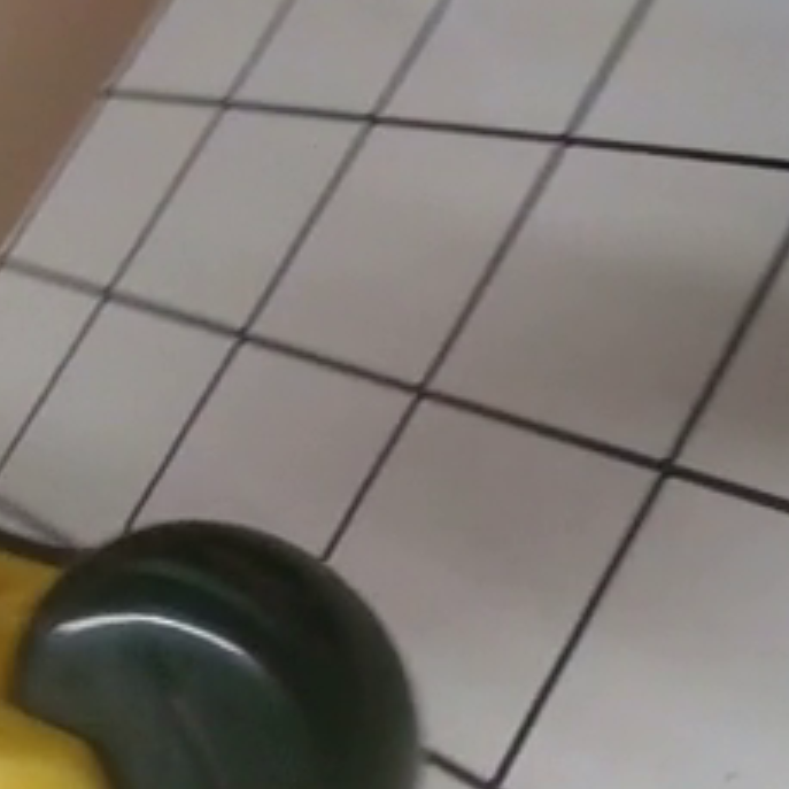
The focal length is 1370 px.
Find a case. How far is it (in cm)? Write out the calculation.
Pixel: (239, 718)
Edge pixels: (112, 777), (394, 649)
Span in pixels = sqrt((394 - 112)**2 + (777 - 649)**2) = 310 px
True span ~ 3.4 cm
Distance from the camera = focal length * true span / span in pixels = 1370 * 3.4 / 310 = 15.0 cm
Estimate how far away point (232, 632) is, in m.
0.137
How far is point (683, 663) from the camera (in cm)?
34.6
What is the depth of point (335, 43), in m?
0.572
